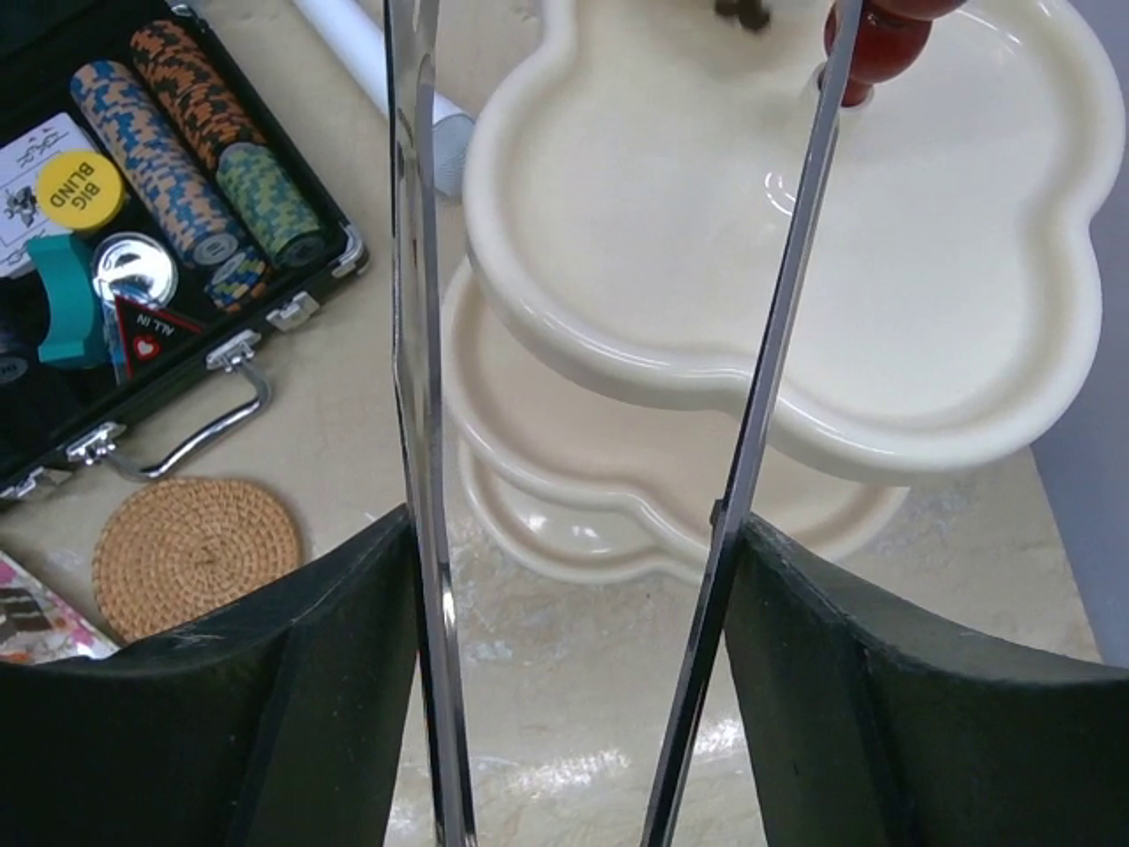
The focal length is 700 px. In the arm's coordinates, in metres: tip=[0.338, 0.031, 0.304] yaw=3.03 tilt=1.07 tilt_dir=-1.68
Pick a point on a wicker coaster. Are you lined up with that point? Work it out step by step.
Wicker coaster: at (189, 546)
Where the gripper would land if lowered straight down: (578, 553)
Offset right in the image ≈ -0.234 m
Offset up in the image ≈ 0.003 m
Image right, in the arm's axes = (cos(yaw), sin(yaw)) = (cos(3.03), sin(3.03)) = (-0.994, 0.111)
Image up, in the arm's axes = (-sin(yaw), cos(yaw)) = (-0.111, -0.994)
Move = offset right × image right + offset up × image up = -0.234 × (-0.994, 0.111) + 0.003 × (-0.111, -0.994) = (0.232, -0.029) m
New position = tip + move = (0.338, 0.031) + (0.232, -0.029) = (0.570, 0.002) m
Distance to move = √(0.232² + (-0.029)²) = 0.234 m
Lined up (within 0.02 m)? 0.234 ≥ 0.02, so no
